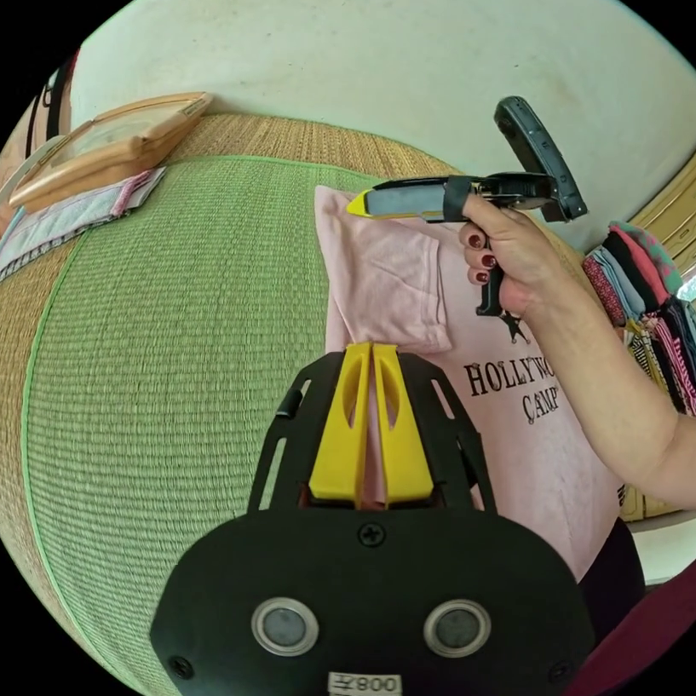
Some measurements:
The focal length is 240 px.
> What is the depth value of the spot at pixel (482,417) in inches? Number only.
11.1
> What is the depth value of the spot at pixel (318,350) in inches? Number only.
10.3
> What is the depth value of the spot at pixel (455,376) in inches? Number only.
11.7
> What is the depth value of the spot at pixel (255,321) in inches? Number only.
10.0
